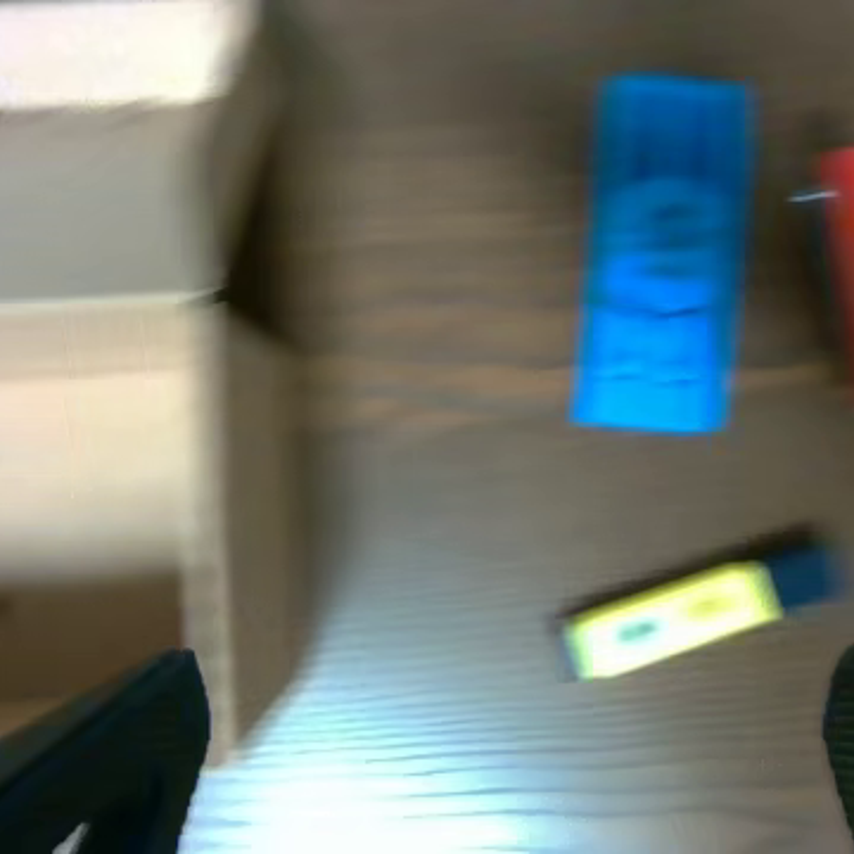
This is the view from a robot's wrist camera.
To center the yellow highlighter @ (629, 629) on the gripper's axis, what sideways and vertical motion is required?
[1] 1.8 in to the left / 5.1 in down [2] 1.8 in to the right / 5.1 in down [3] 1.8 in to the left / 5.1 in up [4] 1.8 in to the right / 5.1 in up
2
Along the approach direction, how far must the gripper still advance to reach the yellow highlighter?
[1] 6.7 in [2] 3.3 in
1
